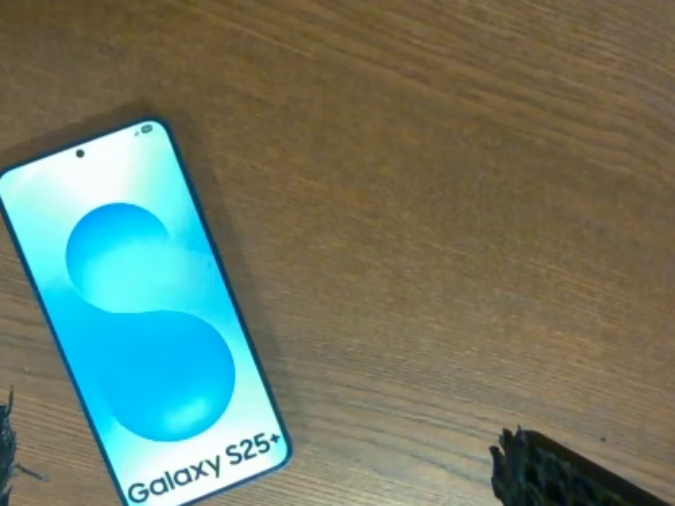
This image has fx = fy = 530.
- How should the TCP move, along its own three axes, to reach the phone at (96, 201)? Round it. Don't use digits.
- Left: three inches, up: zero inches, forward: five inches
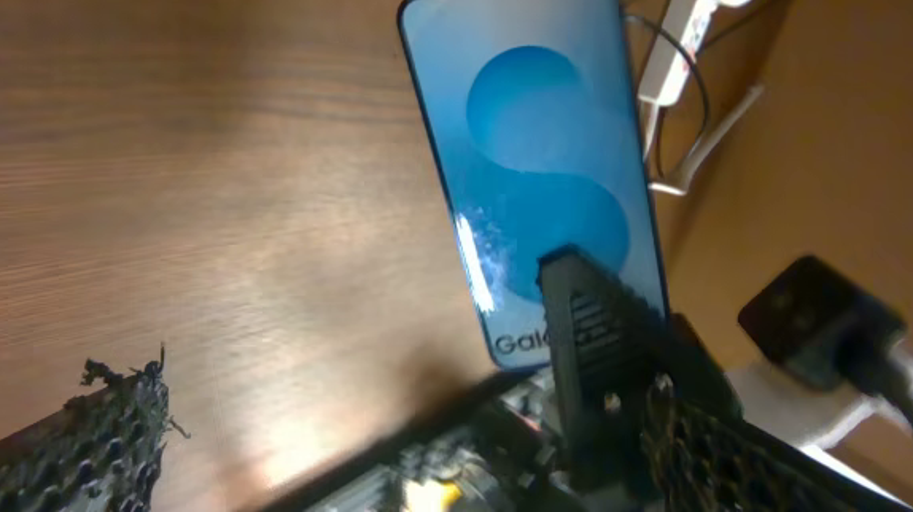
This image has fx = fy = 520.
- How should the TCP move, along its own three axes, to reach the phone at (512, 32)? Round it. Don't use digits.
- Right: one inch, up: two inches, forward: five inches
